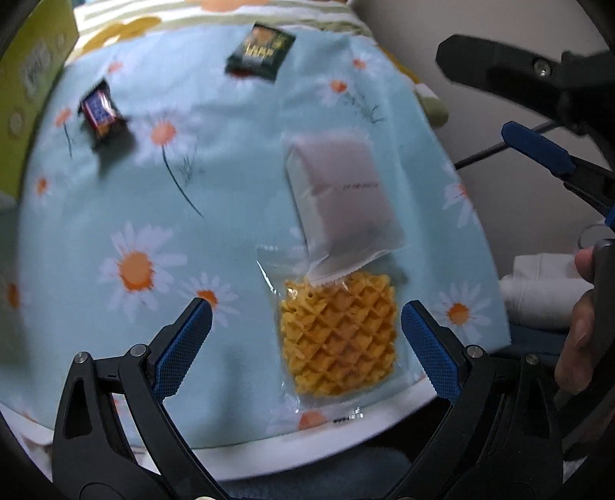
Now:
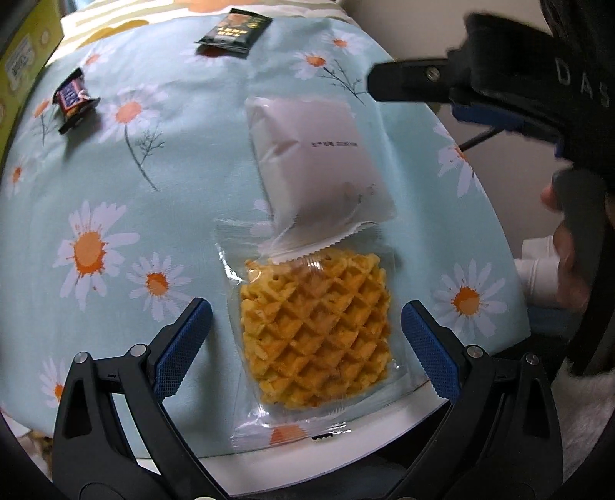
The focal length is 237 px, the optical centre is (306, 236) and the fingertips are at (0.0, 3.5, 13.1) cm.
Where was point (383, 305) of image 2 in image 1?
[391, 316]
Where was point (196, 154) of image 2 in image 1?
[236, 182]
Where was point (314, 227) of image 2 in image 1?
[343, 257]
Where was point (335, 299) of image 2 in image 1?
[356, 311]
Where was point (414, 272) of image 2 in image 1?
[417, 286]
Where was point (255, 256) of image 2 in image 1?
[292, 277]
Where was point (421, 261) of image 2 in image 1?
[423, 277]
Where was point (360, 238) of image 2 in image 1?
[376, 261]
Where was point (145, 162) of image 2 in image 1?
[188, 188]
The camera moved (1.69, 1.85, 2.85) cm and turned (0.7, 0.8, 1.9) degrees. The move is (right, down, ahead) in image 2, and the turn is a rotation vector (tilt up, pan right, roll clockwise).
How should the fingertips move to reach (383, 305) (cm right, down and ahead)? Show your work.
In image 1: (391, 316)
Lens distortion: too large to triangulate
Depth by eye ≈ 11.8 cm
Right of the camera ≈ 4.1 cm
Down from the camera ≈ 3.7 cm
From the fingertips = (right, down, depth) - fingertips = (4.1, 3.7, 11.8) - (0.0, 3.5, 13.1) = (4.1, 0.2, -1.3) cm
Is that point where the fingertips would close? maybe
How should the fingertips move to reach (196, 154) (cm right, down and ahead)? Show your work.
In image 1: (236, 182)
Lens distortion: too large to triangulate
Depth by eye ≈ 13.7 cm
Right of the camera ≈ -7.1 cm
Down from the camera ≈ -5.4 cm
From the fingertips = (right, down, depth) - fingertips = (-7.1, -5.4, 13.7) - (0.0, 3.5, 13.1) = (-7.1, -8.9, 0.6) cm
Is that point where the fingertips would close? no
